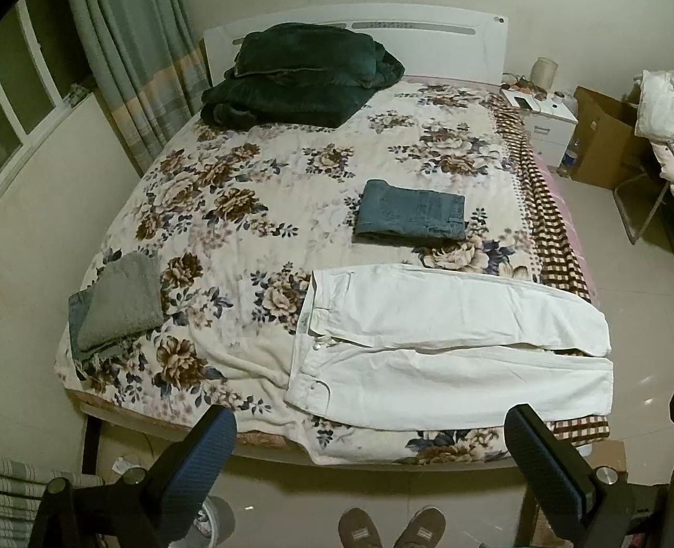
Depth estimate for the spot at pixel (389,278), please. No need to be exact. Spell it out. eighty-three centimetres
Depth estimate for the spot at pixel (584,219), please. No need to be exact. Spell it out. one hundred fifty-eight centimetres
Depth estimate for the spot at pixel (574,178), please. No need to be exact. Spell it out. one hundred seventy-four centimetres
Depth estimate for the spot at pixel (207,222), please. No need to be exact. Spell it out. one hundred two centimetres
Depth estimate for the spot at pixel (384,499), please. No need to be exact. Spell it out. ninety-one centimetres
